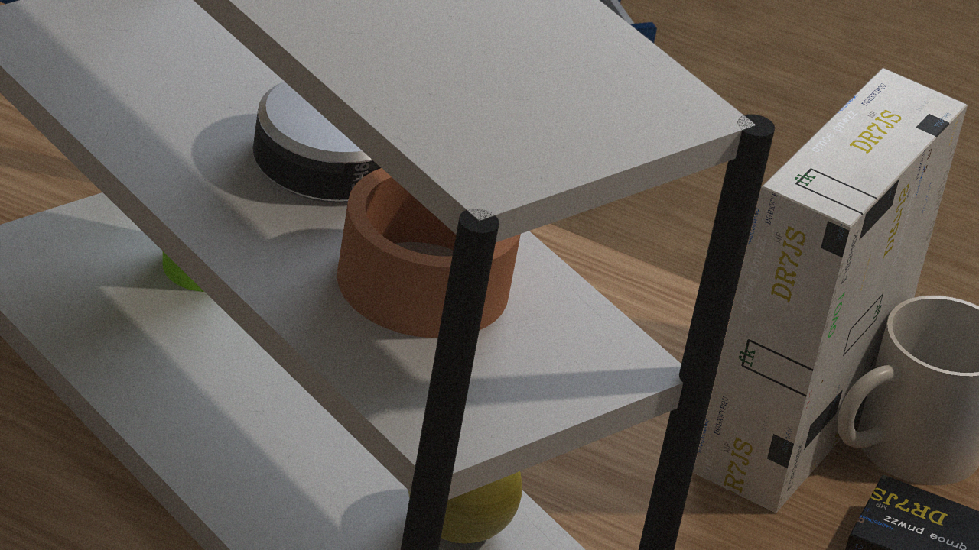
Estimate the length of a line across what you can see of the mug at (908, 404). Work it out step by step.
Real size ≈ 11.1 cm
Opposite edges: (908, 299), (908, 480)
Size in the image = 480 - 299 = 181 px
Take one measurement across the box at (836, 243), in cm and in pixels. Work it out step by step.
Real size ≈ 27.2 cm
Opposite edges: (764, 506), (885, 69)
Size in the image = sqrt((885 - 764)^2 + (506 - 69)^2) = 453 px
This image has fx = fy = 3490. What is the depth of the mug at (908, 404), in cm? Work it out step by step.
Depth = focal length * real size / size in the image = 3490 * 11.1 / 181 = 214.0 cm
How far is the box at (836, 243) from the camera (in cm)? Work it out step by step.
Depth = focal length * real size / size in the image = 3490 * 27.2 / 453 = 209.6 cm
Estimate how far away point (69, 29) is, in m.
2.058
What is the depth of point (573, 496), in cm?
207.5
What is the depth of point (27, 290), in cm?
212.5
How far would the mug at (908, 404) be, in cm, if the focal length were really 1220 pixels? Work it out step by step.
Depth = focal length * real size / size in the image = 1220 * 11.1 / 181 = 74.8 cm
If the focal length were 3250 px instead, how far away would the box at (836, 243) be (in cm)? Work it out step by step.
Depth = focal length * real size / size in the image = 3250 * 27.2 / 453 = 195.1 cm
